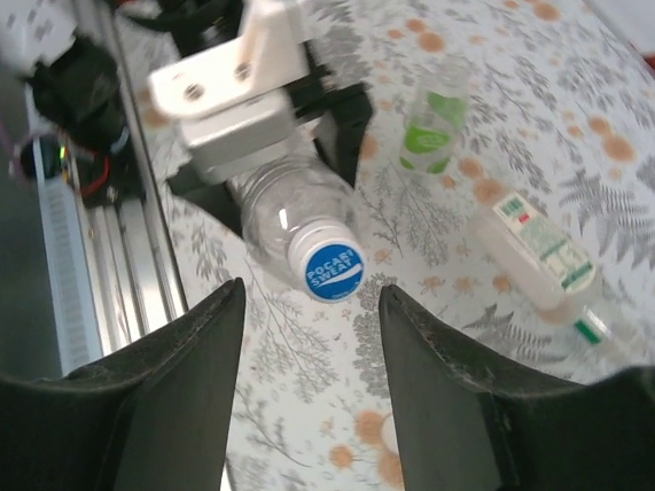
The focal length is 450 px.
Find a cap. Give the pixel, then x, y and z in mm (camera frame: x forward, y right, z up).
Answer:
[329, 270], at (181, 1, -10)

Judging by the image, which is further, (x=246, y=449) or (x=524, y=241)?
(x=524, y=241)

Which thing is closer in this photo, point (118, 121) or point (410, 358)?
point (410, 358)

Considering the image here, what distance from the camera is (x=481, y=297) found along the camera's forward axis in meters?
0.50

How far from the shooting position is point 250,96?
161 millimetres

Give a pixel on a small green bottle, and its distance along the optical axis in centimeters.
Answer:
[435, 133], 47.1 centimeters

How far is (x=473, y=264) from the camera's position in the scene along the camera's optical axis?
0.51 meters

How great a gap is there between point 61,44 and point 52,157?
7.10 inches

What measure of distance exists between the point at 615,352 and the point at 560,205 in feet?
0.62

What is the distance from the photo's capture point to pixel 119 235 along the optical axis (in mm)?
511

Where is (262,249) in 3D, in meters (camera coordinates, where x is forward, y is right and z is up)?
(0.216, -0.031, -0.002)

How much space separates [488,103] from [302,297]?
1.224ft

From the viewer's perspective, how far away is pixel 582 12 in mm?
703

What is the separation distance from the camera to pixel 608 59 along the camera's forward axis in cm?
66.2

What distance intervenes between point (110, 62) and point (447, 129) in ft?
1.18

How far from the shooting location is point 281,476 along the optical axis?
417 mm

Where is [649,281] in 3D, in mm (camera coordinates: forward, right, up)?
(515, 364, -41)

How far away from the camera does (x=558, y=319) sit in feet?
1.61
